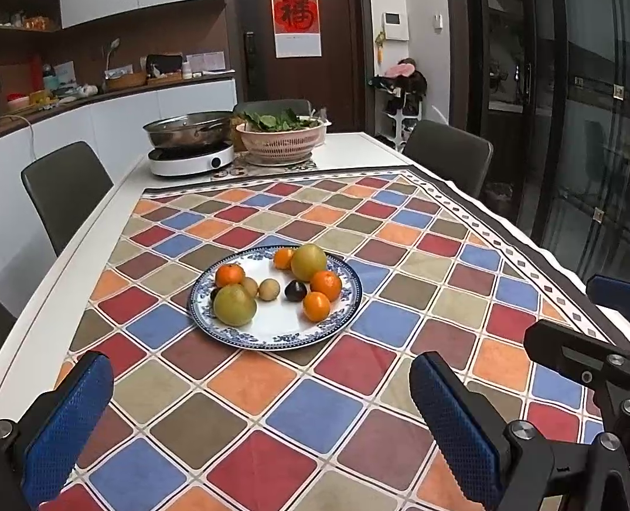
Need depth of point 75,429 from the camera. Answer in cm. 7.3 cm
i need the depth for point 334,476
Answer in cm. 25.4 cm
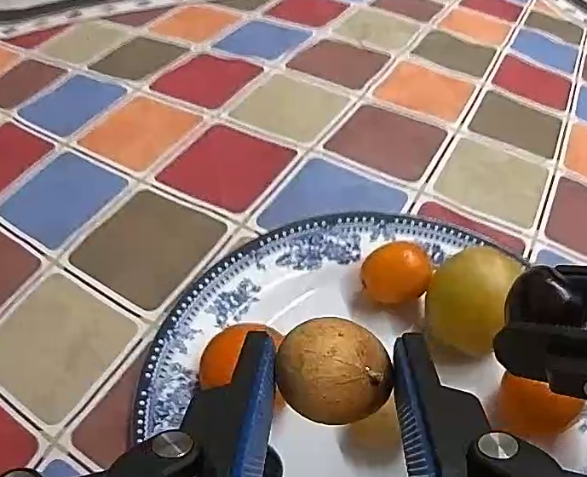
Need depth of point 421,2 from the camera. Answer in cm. 50.6 cm
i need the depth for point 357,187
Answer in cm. 31.4 cm
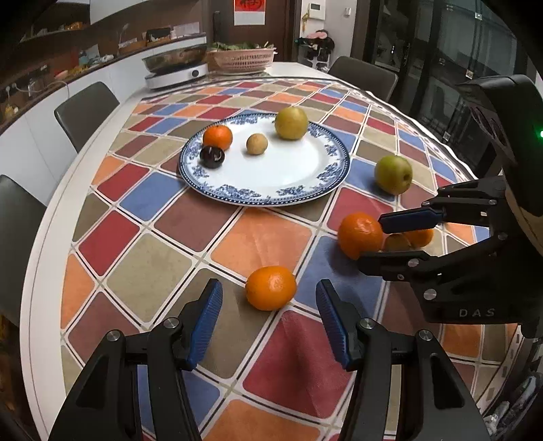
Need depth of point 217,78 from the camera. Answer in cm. 58.7 cm
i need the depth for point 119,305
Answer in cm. 13.7 cm
